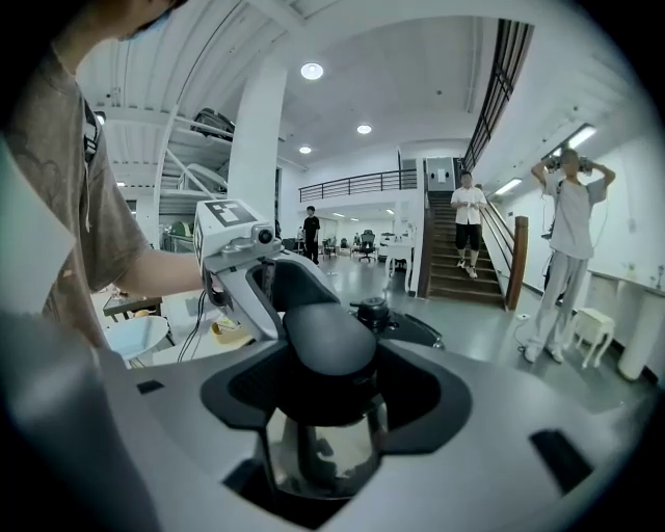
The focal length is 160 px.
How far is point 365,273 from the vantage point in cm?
363.7

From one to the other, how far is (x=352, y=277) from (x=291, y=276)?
3.168m

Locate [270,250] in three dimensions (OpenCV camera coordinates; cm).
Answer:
(-7.6, -1.5, 18.5)

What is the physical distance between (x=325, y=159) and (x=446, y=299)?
25.208ft

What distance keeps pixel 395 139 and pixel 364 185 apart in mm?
2307

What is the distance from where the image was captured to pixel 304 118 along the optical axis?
4.459 meters

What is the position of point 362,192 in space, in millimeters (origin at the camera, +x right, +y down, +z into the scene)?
(1285, -3003, 6252)

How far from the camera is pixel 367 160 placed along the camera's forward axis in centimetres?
596.1

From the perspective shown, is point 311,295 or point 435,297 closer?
point 311,295

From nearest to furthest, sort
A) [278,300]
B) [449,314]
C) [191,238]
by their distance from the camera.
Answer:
[278,300], [191,238], [449,314]

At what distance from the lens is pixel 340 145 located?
19.486 ft

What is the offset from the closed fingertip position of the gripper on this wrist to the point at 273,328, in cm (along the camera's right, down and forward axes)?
(-3.5, -0.5, -0.1)

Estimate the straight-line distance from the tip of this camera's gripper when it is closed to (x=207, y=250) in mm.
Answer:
144

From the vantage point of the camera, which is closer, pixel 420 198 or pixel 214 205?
pixel 214 205

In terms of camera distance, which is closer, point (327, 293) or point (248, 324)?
point (248, 324)

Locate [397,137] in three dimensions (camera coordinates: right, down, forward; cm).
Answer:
(256.9, -493.0, 488.4)

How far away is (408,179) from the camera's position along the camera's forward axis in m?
5.310

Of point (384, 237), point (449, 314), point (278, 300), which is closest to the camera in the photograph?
point (278, 300)

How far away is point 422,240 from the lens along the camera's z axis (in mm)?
2020

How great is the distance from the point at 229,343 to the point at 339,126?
23.190 ft

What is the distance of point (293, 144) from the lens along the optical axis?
19.560 feet

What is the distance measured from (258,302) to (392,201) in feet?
21.606

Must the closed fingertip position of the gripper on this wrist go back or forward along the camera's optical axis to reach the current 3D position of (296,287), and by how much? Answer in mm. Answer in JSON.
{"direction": "forward", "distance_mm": 79}

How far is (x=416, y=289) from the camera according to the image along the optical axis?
2.148 meters

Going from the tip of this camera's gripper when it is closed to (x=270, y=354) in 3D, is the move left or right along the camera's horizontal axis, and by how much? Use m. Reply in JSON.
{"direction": "left", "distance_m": 0.025}

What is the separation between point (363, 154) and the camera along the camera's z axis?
5979mm

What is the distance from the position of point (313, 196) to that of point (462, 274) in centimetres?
706.8
